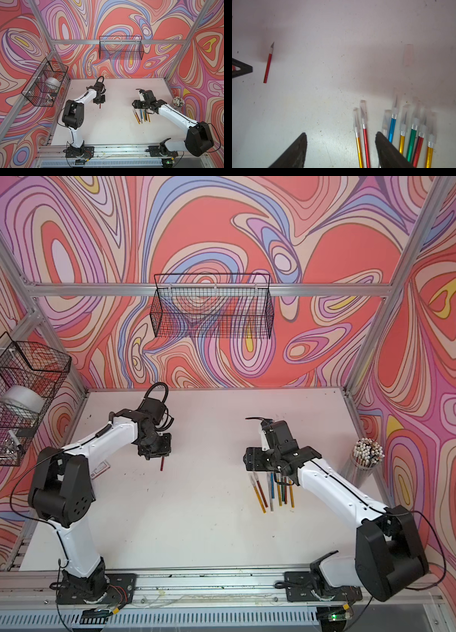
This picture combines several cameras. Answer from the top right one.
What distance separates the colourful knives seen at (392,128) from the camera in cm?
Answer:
18.7 centimeters
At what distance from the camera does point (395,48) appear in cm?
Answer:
20.8 centimeters
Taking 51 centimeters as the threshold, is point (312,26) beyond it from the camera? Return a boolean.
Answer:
false
